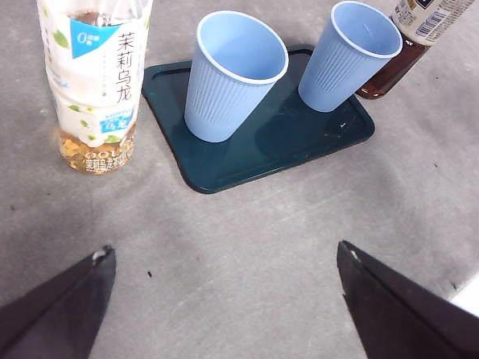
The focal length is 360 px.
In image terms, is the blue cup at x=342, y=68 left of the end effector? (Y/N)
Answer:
N.
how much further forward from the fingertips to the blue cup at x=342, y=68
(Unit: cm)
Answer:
Approx. 30 centimeters.
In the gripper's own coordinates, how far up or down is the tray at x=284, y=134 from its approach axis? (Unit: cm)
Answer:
Down by 4 centimeters.
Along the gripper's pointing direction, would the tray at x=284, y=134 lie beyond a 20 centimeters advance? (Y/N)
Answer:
Y.
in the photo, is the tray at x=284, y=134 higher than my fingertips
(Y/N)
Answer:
Y.
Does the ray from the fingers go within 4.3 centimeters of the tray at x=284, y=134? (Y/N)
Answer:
N.
